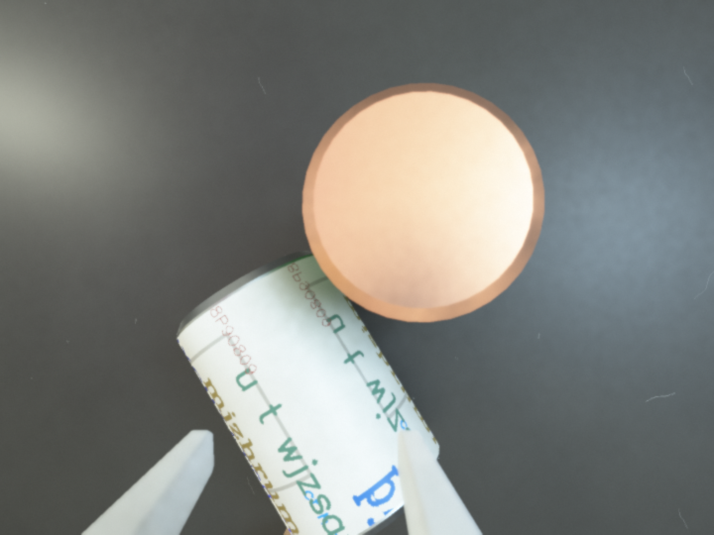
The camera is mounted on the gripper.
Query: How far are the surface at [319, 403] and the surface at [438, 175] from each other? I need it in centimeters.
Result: 9.9
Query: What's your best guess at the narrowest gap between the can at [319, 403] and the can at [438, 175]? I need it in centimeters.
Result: 1.0
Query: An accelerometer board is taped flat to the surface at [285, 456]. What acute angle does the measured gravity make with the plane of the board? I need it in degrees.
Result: 73
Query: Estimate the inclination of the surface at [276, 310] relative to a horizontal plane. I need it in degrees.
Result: 24
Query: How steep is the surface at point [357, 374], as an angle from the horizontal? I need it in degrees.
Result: 50
